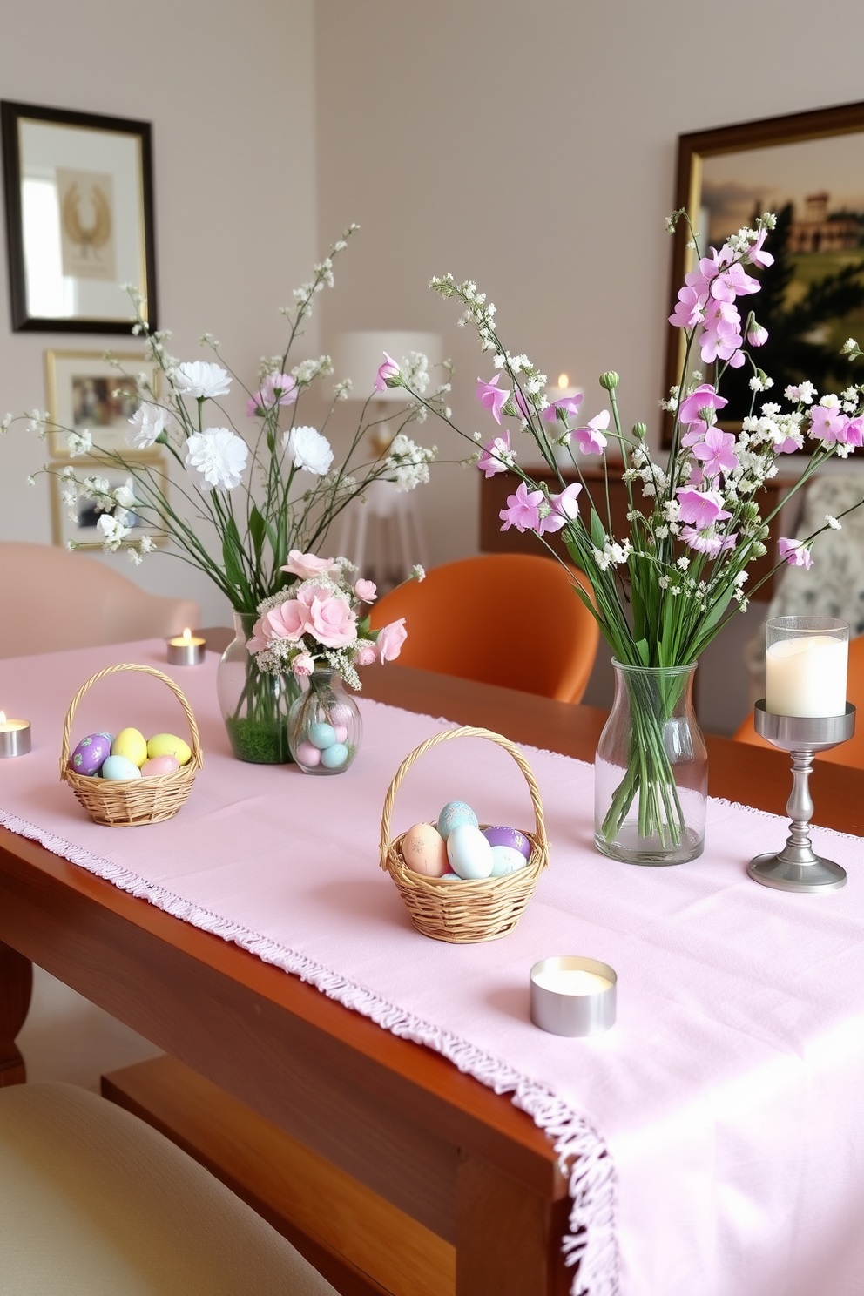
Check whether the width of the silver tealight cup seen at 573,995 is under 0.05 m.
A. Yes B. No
B. No
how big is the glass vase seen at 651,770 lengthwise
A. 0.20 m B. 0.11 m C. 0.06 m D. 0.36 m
A. 0.20 m
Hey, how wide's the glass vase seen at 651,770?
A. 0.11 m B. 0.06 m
A. 0.11 m
